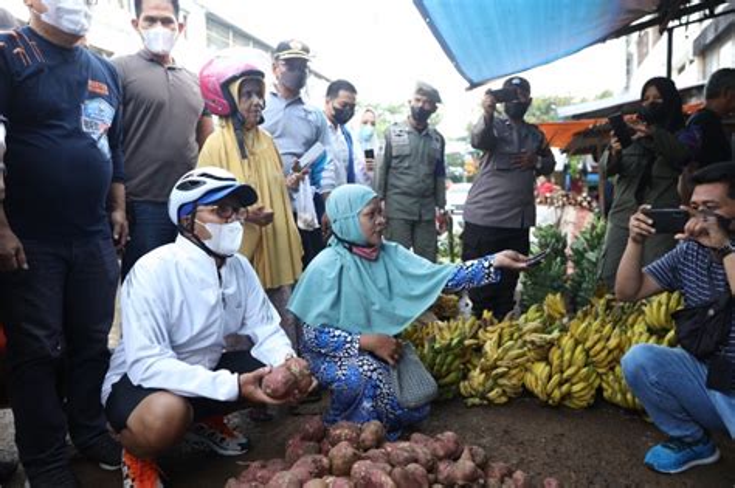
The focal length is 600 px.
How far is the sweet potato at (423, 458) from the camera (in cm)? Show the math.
Edge pixels: (411, 444), (435, 463)
Physical span ≈ 11.6 cm
Span in pixels = sqrt((435 - 411)^2 + (463 - 444)^2) = 31 px
Depth = focal length * physical span / span in pixels = 600 * 11.6 / 31 = 224.5 cm
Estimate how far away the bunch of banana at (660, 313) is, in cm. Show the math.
Edge pixels: (663, 292), (663, 333)
Physical span ≈ 25.3 cm
Span in pixels = 333 - 292 = 41 px
Depth = focal length * physical span / span in pixels = 600 * 25.3 / 41 = 370.2 cm
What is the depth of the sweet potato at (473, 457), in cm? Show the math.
Edge pixels: (461, 452), (487, 461)
Physical span ≈ 10.5 cm
Span in pixels = sqrt((487 - 461)^2 + (461 - 452)^2) = 28 px
Depth = focal length * physical span / span in pixels = 600 * 10.5 / 28 = 225.0 cm
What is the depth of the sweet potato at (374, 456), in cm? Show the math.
Edge pixels: (363, 454), (387, 456)
Physical span ≈ 9.2 cm
Span in pixels = sqrt((387 - 363)^2 + (456 - 454)^2) = 24 px
Depth = focal length * physical span / span in pixels = 600 * 9.2 / 24 = 230.0 cm
